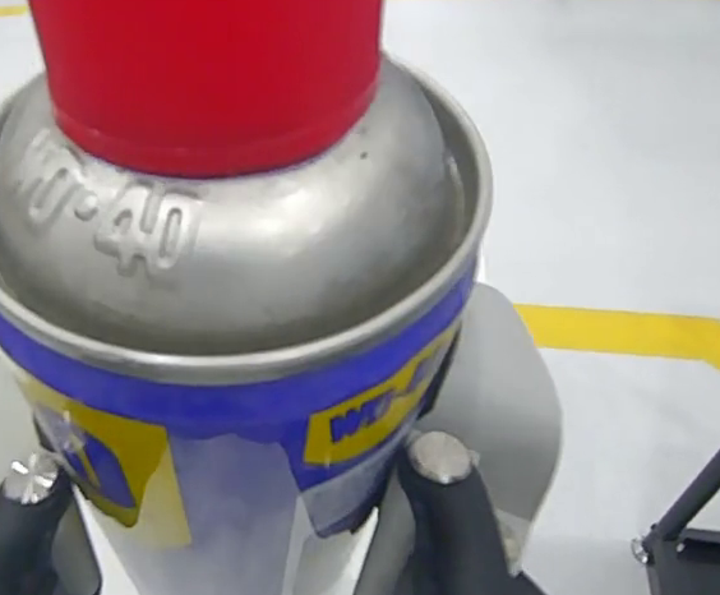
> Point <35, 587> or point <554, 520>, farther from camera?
Point <554, 520>.
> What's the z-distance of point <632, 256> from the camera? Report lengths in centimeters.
~133 cm.
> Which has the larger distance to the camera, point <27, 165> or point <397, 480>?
Point <397, 480>.
